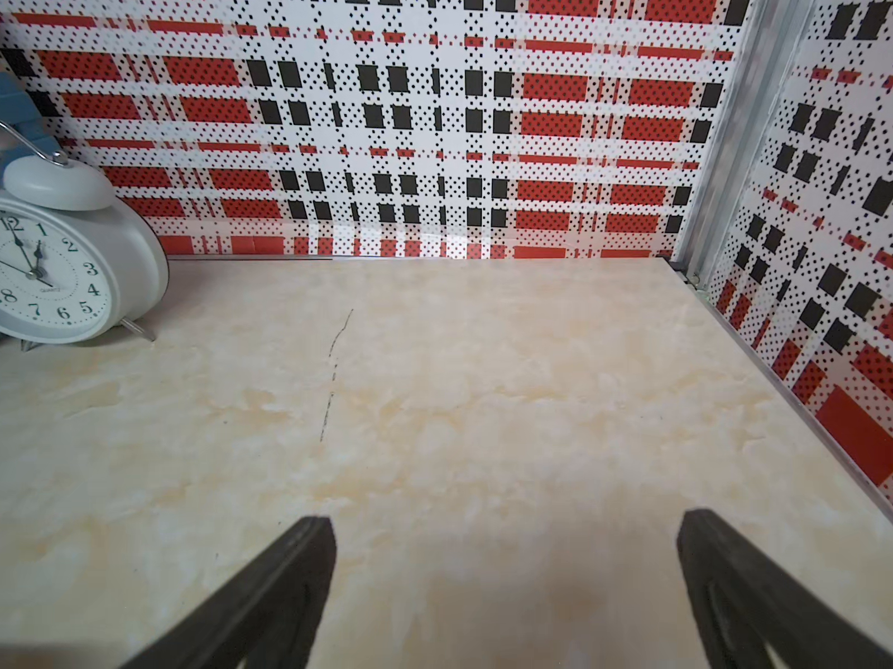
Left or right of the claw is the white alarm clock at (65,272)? Left
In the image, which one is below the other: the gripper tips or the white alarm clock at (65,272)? The gripper tips
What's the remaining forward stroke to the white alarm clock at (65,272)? 19.8cm
